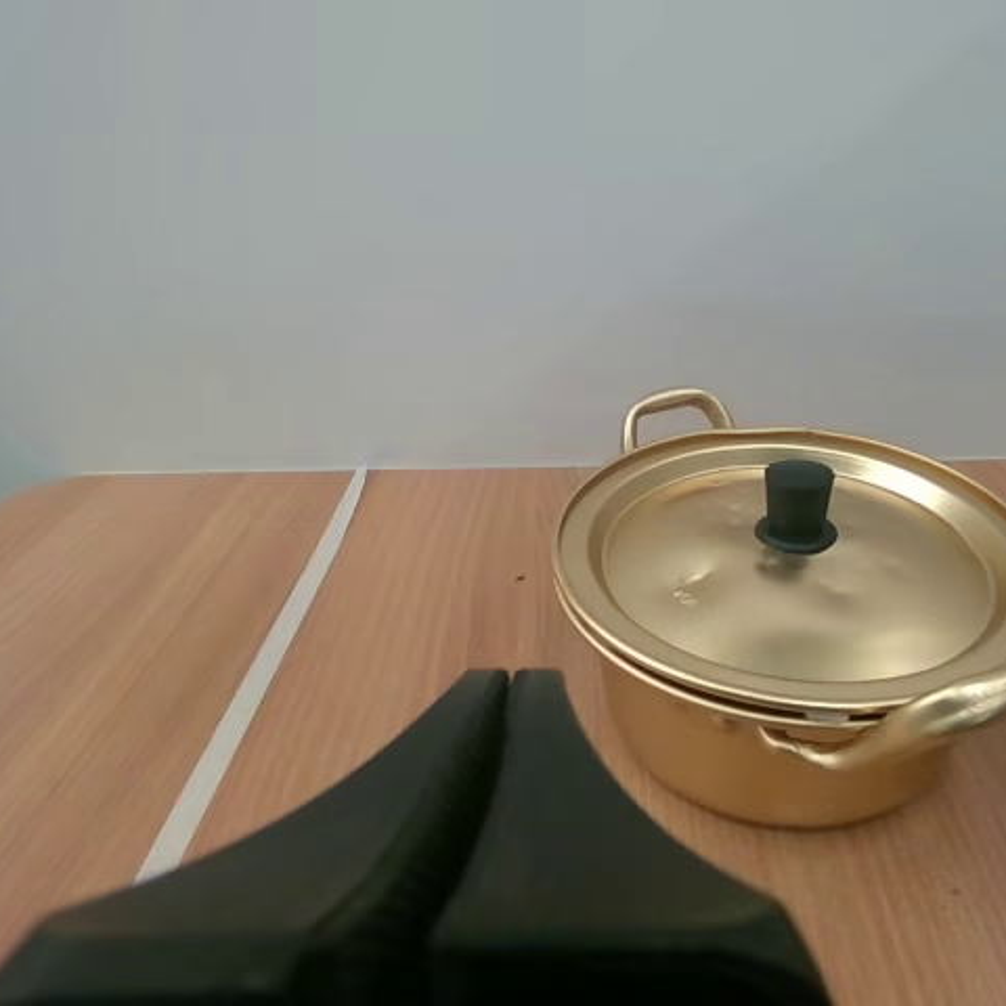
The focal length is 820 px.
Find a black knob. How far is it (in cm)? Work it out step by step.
Location: (795, 506)
Edges: (796, 460), (796, 554)
Apparent span = 554 - 460 = 94 px
True span ≈ 3.3 cm
Distance from the camera = focal length * true span / apparent span = 820 * 3.3 / 94 = 28.8 cm
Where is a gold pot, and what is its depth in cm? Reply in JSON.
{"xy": [805, 617], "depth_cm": 25.4}
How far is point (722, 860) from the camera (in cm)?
26.1
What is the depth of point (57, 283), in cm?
44.9
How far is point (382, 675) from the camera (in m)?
0.344
